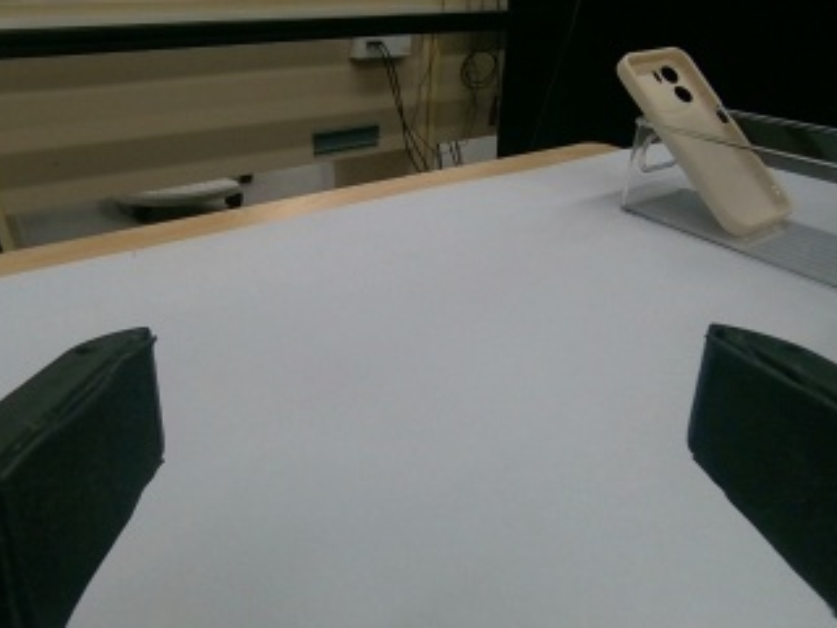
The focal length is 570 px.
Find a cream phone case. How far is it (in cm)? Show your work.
Pixel: (731, 176)
Edges: (641, 51), (765, 226)
Span in pixels = √((765 - 641)² + (226 - 51)²) = 214 px
Real span ≈ 17.1 cm
Depth = focal length × real span / span in pixels = 570 × 17.1 / 214 = 45.5 cm
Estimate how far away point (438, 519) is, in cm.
20.4
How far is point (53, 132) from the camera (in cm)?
124.5
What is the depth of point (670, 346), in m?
0.30
